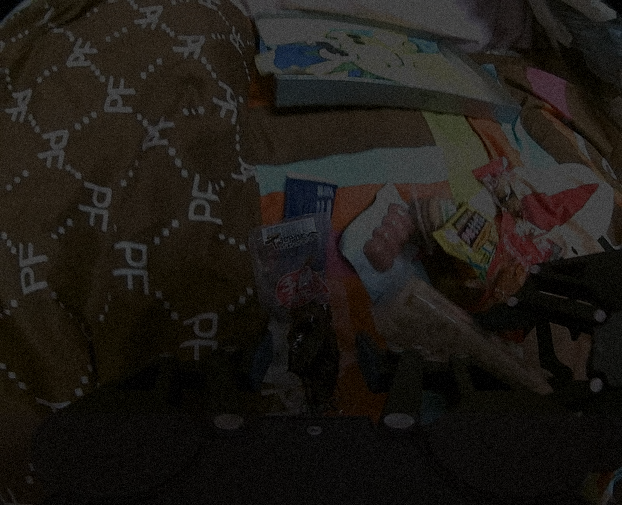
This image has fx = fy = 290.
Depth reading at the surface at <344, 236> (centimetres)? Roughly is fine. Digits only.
23

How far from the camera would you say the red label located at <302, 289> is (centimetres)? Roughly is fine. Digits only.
16

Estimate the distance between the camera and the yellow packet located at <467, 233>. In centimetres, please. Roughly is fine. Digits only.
22

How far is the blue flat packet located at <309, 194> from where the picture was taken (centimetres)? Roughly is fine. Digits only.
24

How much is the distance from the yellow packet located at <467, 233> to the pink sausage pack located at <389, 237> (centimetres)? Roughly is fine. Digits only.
7

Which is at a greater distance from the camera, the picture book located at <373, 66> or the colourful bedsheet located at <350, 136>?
picture book

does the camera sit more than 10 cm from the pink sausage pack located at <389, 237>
Yes.

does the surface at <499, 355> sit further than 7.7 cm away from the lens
Yes.

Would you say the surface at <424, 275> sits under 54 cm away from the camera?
Yes.

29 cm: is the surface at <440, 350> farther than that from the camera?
No.

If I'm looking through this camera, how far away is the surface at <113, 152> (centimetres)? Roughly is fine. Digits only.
17

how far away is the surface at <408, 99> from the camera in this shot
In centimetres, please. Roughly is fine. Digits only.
27

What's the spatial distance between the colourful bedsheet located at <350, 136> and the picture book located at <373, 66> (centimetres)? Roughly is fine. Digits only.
15

